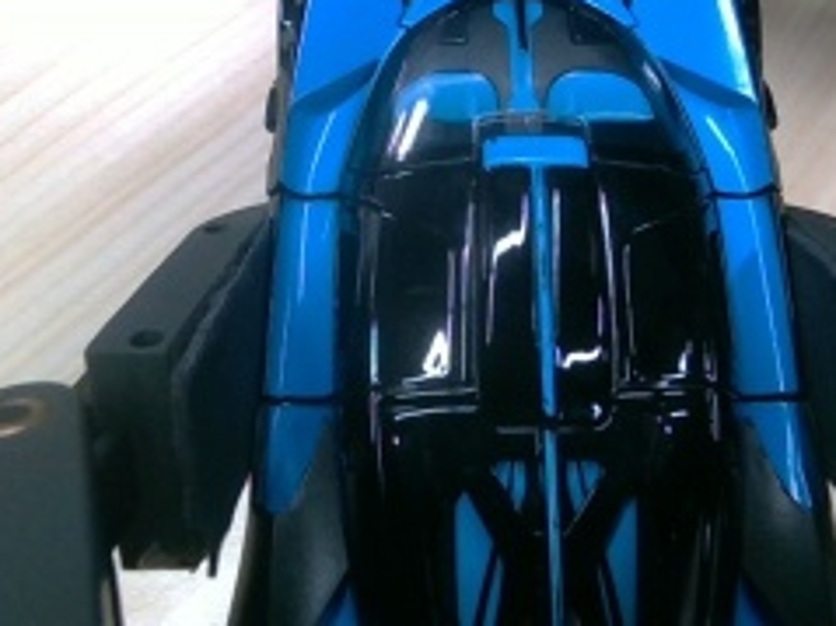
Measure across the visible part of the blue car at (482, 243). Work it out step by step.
Physical size ~ 5.5 cm
Opposite edges: (274, 243), (778, 243)
Apparent size = 778 - 274 = 504 px
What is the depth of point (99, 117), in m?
0.204
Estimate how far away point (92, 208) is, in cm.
19.1
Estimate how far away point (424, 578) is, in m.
0.065
